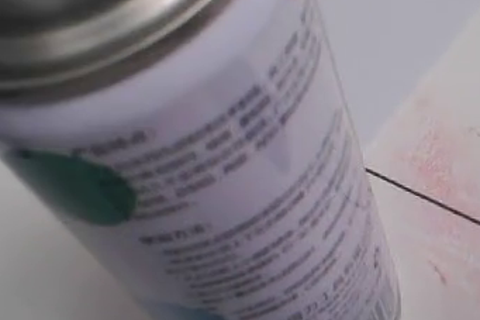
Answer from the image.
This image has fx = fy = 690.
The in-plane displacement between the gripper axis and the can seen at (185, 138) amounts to 0.2 inches to the left and 1.4 inches up.
